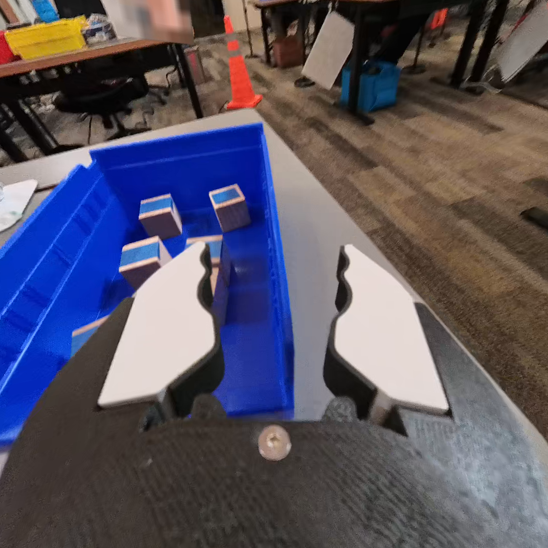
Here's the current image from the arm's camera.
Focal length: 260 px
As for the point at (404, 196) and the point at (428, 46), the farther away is the point at (428, 46).
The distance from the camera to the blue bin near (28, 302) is 21.5 cm.
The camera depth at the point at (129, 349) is 7.4 cm.
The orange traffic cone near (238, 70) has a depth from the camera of 243.0 cm.
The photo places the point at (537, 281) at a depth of 101.0 cm.
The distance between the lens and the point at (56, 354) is 22.9 cm.
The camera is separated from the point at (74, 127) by 285.4 cm.
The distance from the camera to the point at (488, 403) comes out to 6.3 cm.
